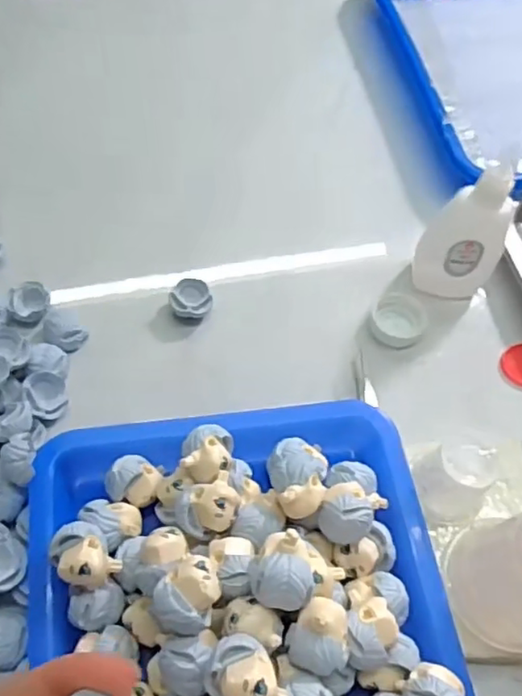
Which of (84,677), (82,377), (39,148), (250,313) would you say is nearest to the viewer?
(84,677)

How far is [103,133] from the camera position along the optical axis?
45.5 cm

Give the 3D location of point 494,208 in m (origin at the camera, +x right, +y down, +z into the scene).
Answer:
(0.119, -0.070, 0.330)

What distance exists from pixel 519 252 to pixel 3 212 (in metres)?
0.314

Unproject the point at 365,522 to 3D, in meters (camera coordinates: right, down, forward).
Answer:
(0.044, 0.074, 0.260)

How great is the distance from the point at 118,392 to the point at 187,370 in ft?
0.131

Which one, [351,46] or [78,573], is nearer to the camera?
[78,573]

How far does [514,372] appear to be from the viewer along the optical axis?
1.158 feet

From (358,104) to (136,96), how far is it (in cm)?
16.6

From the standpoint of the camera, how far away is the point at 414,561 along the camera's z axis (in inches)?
10.75

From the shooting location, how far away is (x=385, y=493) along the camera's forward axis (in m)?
0.292

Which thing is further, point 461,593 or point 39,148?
point 39,148

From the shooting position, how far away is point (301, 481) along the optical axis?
0.258 m

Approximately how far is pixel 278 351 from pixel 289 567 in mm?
150

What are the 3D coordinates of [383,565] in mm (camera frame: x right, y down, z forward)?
(54, 97, 271)

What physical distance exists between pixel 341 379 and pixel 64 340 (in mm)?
153

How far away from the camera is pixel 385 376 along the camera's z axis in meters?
0.343

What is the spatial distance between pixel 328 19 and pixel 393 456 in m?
0.383

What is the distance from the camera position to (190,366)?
34.1 centimetres

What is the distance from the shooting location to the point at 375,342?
0.353 meters

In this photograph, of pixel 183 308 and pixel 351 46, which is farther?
pixel 351 46

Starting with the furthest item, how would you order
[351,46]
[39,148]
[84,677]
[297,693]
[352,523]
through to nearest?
[351,46]
[39,148]
[352,523]
[297,693]
[84,677]

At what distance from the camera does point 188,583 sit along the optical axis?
222 millimetres
